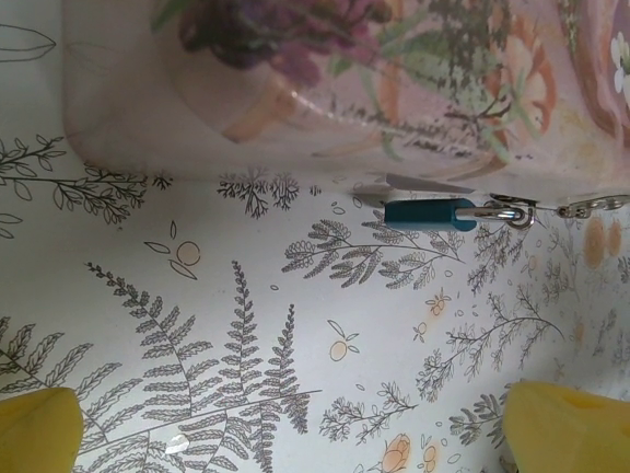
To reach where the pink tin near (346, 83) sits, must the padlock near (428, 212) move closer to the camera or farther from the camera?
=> closer
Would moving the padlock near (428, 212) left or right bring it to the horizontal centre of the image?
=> left
